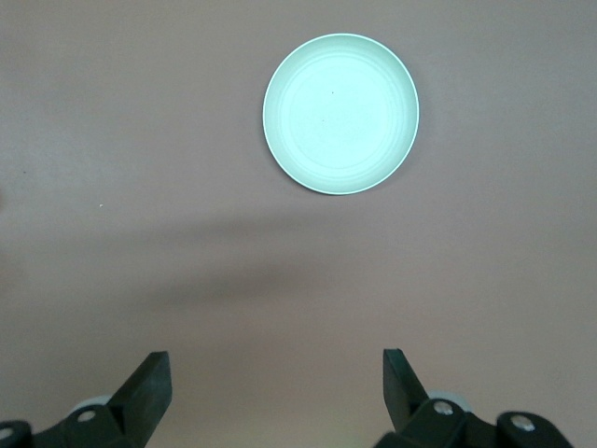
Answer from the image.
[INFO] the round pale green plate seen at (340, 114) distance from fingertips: 438 mm
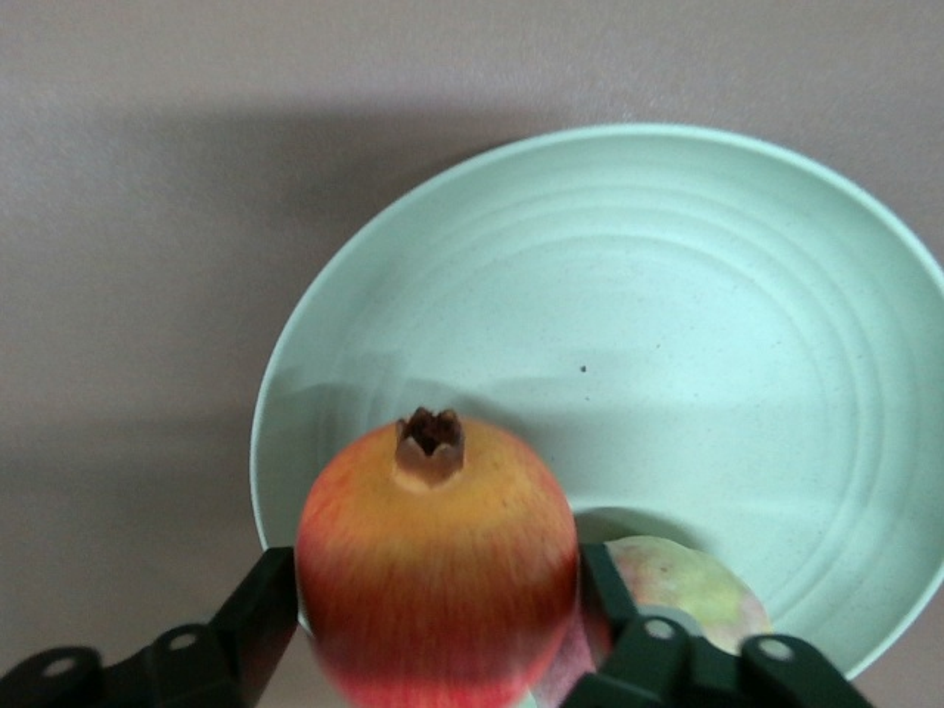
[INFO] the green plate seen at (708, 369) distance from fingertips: 105 mm
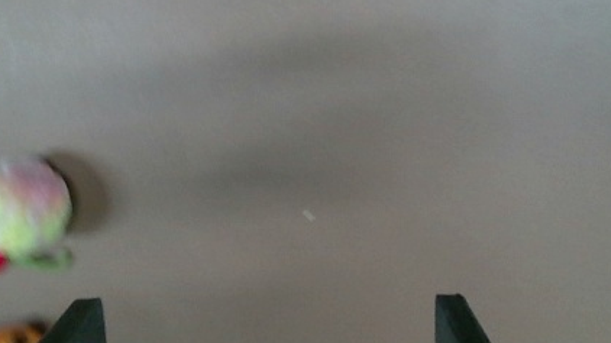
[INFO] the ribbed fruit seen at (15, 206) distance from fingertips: 348 mm
